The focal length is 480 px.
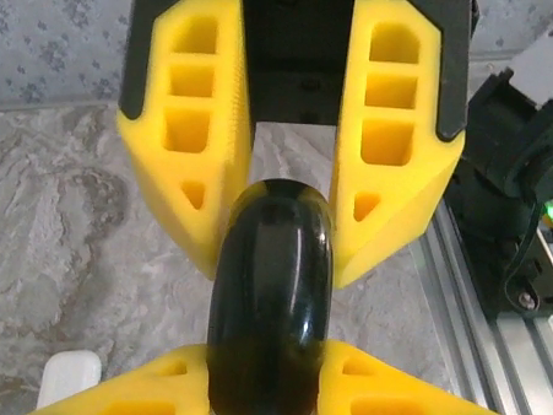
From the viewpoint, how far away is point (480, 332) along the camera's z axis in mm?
403

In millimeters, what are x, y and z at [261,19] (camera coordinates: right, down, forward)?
(-4, -55, 138)

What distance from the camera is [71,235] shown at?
0.488 meters

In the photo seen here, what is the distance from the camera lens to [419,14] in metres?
0.107

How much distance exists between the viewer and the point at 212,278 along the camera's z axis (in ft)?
0.337

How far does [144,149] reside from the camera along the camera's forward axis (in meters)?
0.102

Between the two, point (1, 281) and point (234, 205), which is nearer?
point (234, 205)

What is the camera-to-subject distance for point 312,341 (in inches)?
2.91

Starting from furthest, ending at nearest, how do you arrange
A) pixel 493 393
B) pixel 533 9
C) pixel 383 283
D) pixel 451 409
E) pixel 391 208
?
pixel 533 9 → pixel 383 283 → pixel 493 393 → pixel 391 208 → pixel 451 409

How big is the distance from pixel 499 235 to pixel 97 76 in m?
0.584

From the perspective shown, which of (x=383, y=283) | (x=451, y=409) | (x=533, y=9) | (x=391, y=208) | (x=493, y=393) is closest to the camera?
(x=451, y=409)

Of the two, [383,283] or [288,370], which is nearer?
[288,370]

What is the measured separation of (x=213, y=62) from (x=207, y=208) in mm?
34

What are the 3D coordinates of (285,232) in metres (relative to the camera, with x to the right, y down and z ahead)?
(0.001, 0.004, 0.077)

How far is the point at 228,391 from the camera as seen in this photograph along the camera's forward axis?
0.242 feet

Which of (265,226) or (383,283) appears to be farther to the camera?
(383,283)

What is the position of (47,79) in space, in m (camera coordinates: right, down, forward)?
(-0.349, -0.195, 0.709)

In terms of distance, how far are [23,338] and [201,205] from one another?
0.387 m

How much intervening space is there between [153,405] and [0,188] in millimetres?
563

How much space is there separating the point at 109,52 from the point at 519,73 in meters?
0.543

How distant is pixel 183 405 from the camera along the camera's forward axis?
6.7 centimetres

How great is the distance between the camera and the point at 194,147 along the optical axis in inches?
4.38

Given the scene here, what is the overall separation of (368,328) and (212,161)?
33.9cm
